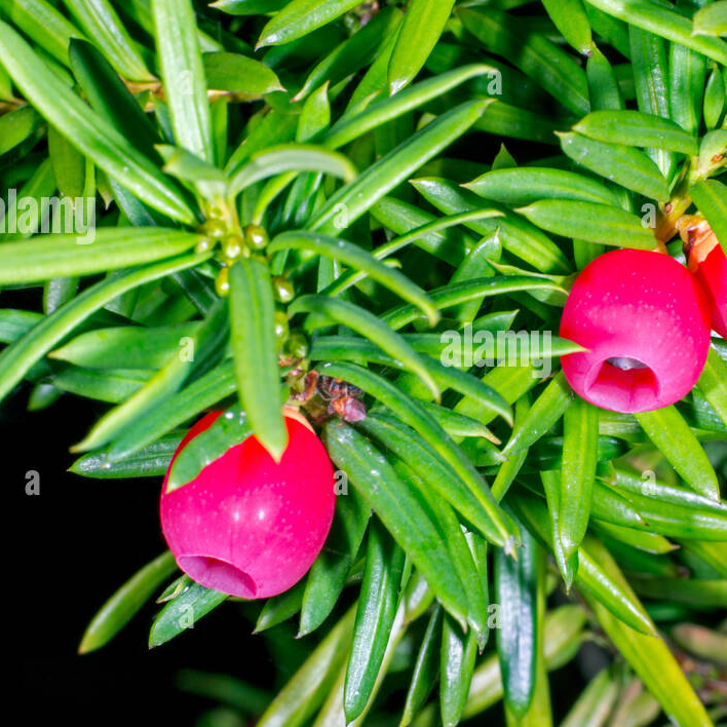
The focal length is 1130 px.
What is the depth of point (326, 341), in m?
0.075
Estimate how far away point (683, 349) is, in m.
0.073
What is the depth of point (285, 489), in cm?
7.0
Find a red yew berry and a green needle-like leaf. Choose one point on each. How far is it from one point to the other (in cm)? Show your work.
Red yew berry: at (252, 514), depth ~ 6.9 cm
Green needle-like leaf: at (177, 44), depth ~ 6.8 cm
Gap in the image plane ~ 2.9 cm
Depth gap = 6.9 - 6.8 = 0.1 cm
Straight-line distance = sqrt(gap in the image plane**2 + depth gap**2) = sqrt(2.9**2 + 0.1**2) = 2.9 cm
